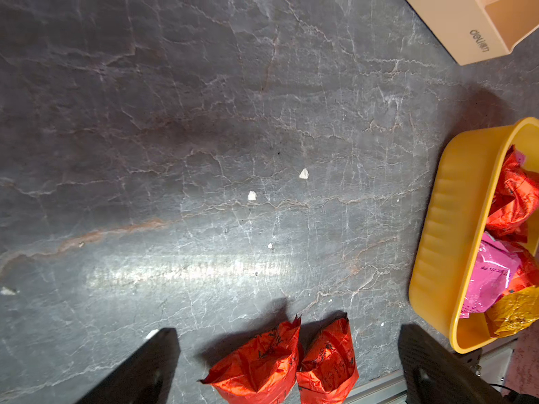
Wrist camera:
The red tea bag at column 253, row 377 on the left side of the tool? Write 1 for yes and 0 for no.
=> 1
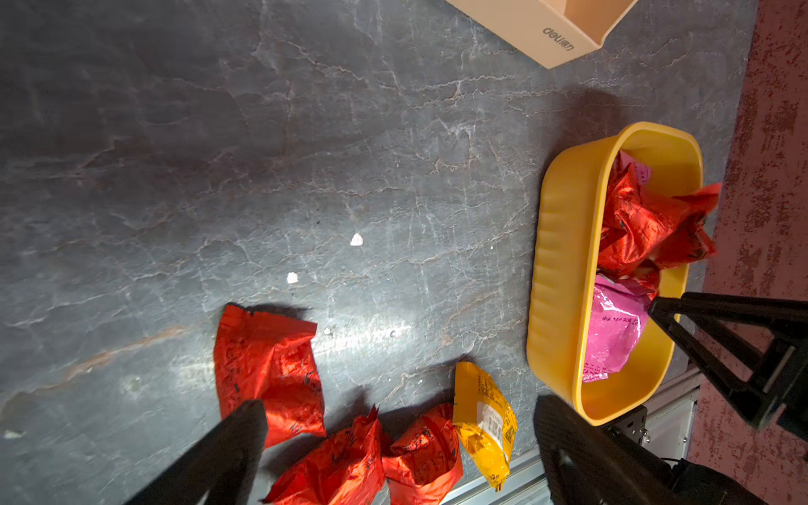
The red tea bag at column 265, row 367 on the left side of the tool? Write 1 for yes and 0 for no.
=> 1
